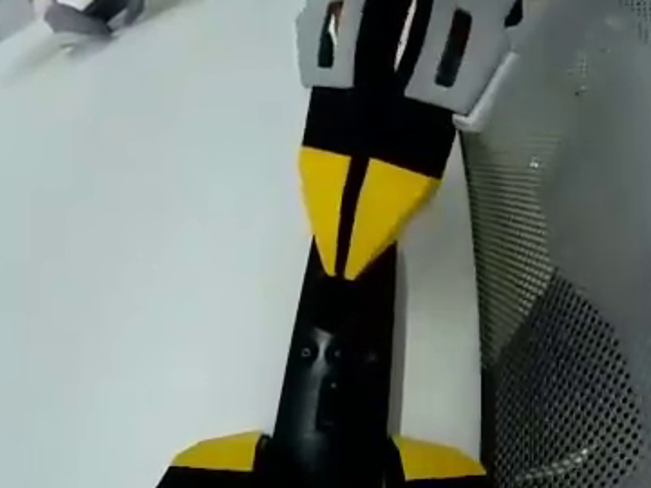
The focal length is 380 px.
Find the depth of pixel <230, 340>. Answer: 15.4 centimetres
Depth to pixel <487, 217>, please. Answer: 21.4 centimetres
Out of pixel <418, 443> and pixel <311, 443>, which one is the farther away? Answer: pixel <311, 443>
